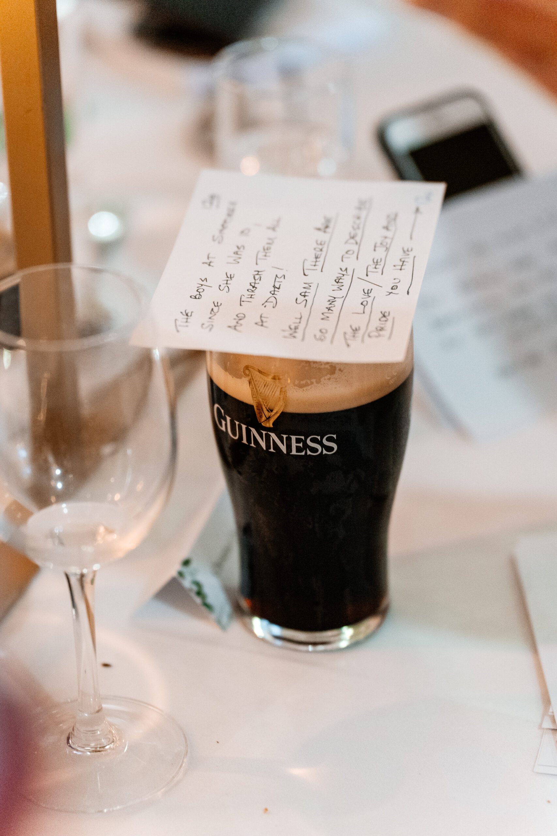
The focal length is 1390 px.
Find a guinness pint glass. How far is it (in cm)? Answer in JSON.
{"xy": [310, 488], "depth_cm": 57.7}
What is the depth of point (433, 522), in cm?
70.8
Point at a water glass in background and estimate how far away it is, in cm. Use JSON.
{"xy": [283, 108], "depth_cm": 93.9}
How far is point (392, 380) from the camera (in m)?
0.564
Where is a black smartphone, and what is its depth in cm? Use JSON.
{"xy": [448, 144], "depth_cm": 86.3}
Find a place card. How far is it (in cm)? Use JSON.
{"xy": [296, 268], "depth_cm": 55.4}
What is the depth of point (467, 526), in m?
0.703
